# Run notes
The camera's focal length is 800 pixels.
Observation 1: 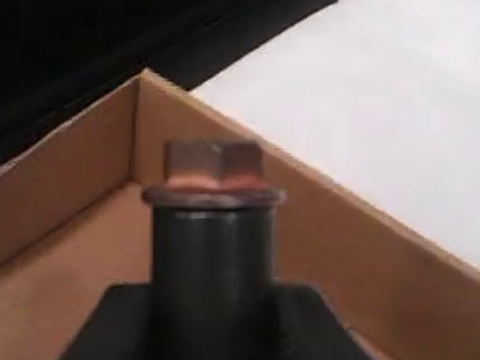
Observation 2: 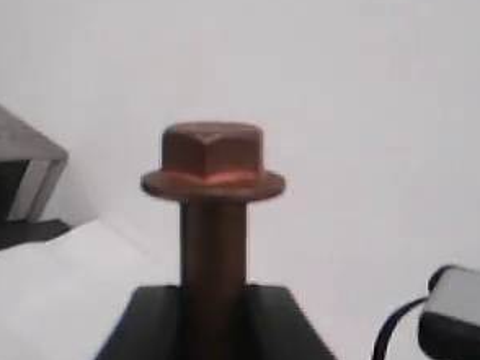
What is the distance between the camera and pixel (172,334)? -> 10 cm
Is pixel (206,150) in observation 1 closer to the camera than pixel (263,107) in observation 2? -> Yep
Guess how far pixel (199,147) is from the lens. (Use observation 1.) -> 11 cm
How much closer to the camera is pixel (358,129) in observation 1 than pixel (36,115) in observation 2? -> 55 cm
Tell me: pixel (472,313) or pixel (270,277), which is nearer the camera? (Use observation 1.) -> Pixel (270,277)
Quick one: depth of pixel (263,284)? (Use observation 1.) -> 11 cm
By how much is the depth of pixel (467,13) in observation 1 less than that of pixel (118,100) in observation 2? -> 43 cm
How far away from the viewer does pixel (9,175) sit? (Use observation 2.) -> 79 cm
